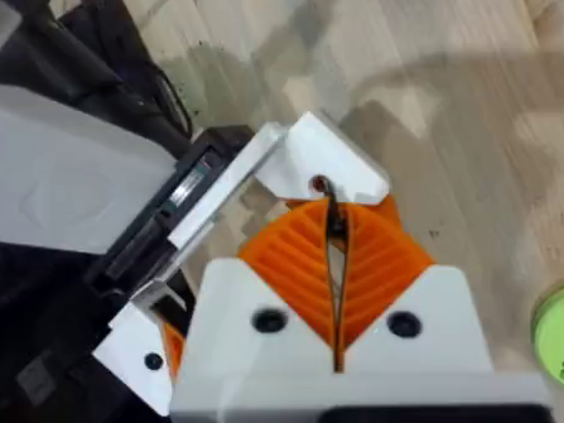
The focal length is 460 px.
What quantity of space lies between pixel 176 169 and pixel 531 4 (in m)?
0.275

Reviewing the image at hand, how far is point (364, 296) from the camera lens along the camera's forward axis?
15.7cm

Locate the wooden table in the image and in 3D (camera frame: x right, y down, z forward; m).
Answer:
(520, 145), at (0.182, -0.050, 0.337)

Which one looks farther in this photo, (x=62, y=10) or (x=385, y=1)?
(x=62, y=10)

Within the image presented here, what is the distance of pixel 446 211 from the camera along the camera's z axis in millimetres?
369

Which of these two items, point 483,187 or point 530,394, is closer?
point 530,394

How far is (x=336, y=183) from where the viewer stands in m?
0.210

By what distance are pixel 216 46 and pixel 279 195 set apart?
22.7cm

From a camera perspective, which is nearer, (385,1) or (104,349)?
(104,349)

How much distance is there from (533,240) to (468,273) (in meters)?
0.057

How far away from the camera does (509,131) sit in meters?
0.337

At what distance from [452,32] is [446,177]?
0.363ft

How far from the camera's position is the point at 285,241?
17.4 centimetres

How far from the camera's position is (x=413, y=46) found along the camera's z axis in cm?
34.2

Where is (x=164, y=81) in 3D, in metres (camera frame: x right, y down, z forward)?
(-0.102, -0.114, 0.413)

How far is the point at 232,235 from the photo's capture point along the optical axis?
1.449 ft

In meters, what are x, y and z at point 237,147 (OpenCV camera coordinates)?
(-0.020, -0.030, 0.214)

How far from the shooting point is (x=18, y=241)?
188 mm
